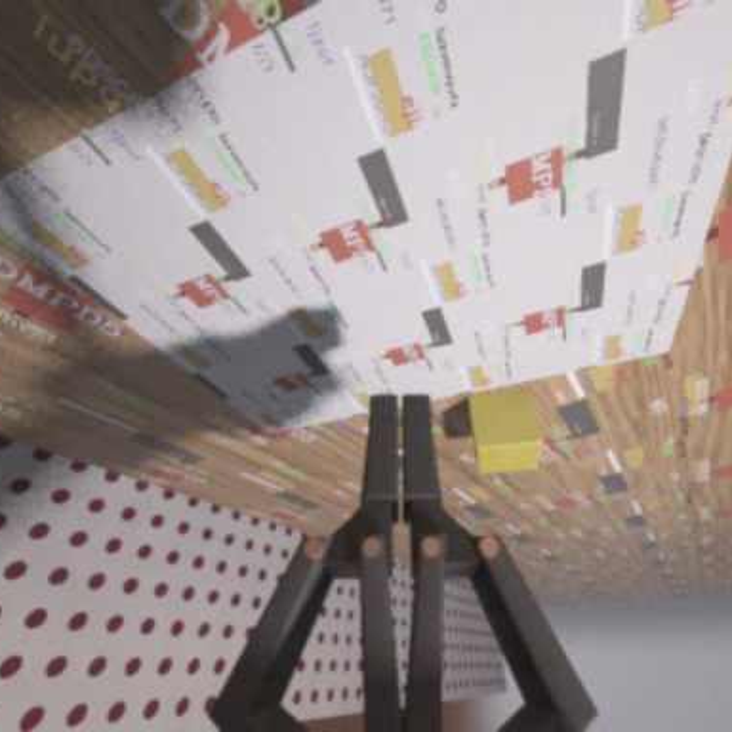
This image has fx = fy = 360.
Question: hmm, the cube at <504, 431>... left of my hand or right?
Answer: right

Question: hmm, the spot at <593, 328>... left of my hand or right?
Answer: right

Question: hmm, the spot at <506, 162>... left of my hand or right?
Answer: right

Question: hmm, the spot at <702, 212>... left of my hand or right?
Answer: right

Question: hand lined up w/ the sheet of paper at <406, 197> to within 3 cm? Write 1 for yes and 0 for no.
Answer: 0

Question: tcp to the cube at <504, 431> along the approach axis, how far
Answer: 44 mm

